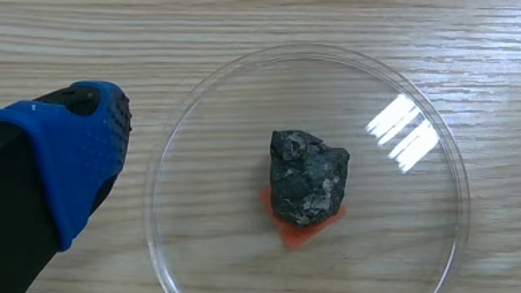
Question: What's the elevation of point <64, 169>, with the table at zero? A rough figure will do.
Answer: 8 cm

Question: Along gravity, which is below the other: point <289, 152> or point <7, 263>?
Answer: point <289, 152>

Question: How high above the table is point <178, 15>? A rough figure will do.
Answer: 0 cm

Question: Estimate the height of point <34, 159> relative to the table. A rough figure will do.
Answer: 8 cm

